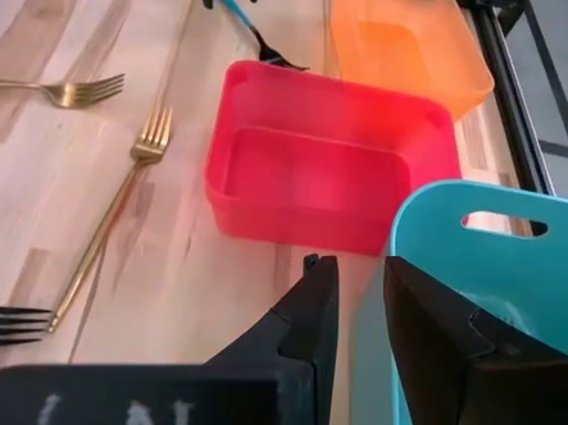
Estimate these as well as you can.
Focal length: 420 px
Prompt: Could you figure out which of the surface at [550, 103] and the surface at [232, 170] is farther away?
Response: the surface at [550, 103]

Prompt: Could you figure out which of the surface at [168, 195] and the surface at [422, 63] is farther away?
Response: the surface at [422, 63]

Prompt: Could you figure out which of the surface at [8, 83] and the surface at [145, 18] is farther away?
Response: the surface at [145, 18]

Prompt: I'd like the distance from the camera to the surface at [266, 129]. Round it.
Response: 38 centimetres

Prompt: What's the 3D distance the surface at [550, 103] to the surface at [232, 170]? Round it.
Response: 207 centimetres

